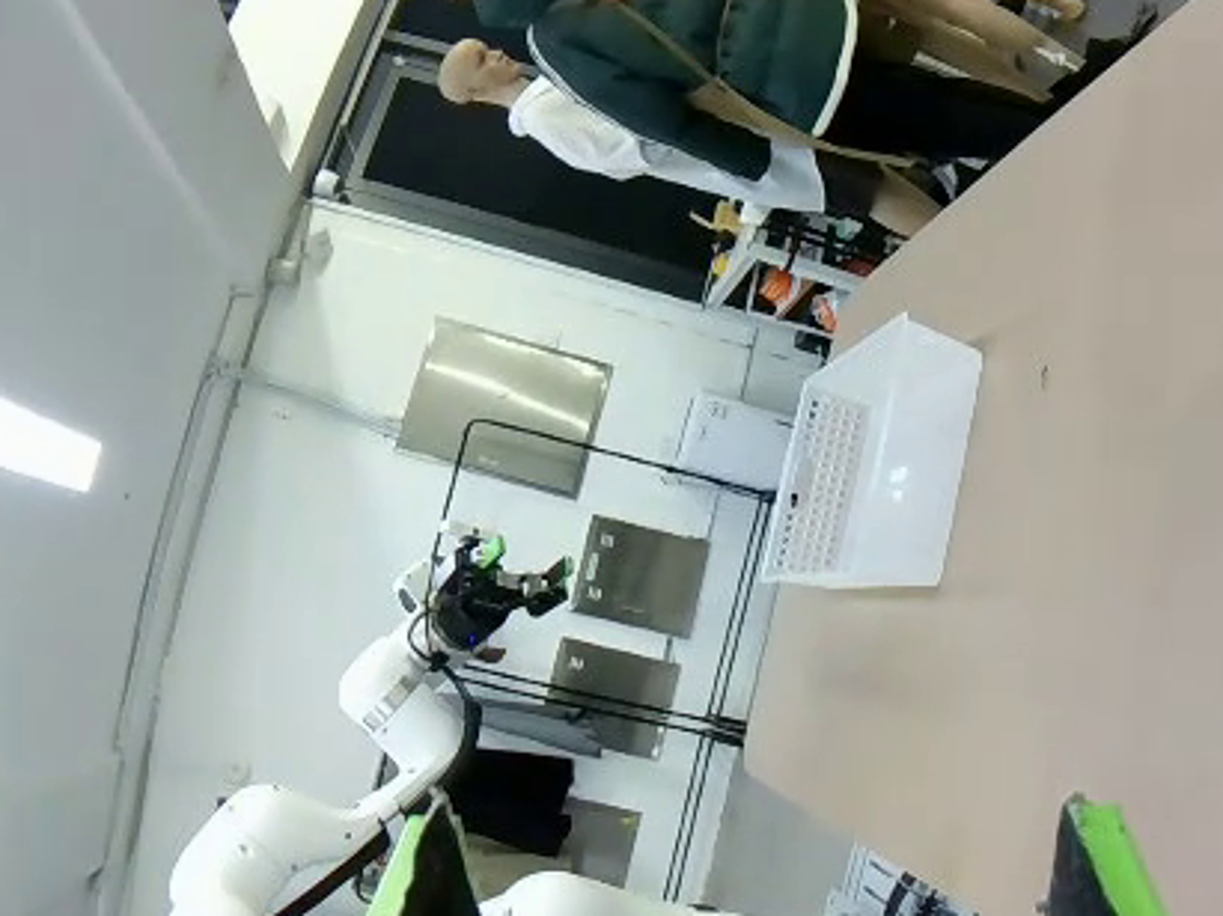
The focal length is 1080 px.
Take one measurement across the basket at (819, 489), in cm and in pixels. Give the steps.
Actual span ≈ 21.9 cm
Edge pixels: (849, 588), (904, 317)
Span in pixels = √((904 − 849)² + (588 − 317)²) = 277 px
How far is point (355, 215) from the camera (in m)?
4.105
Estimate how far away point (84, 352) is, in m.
2.552
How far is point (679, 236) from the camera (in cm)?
447.4
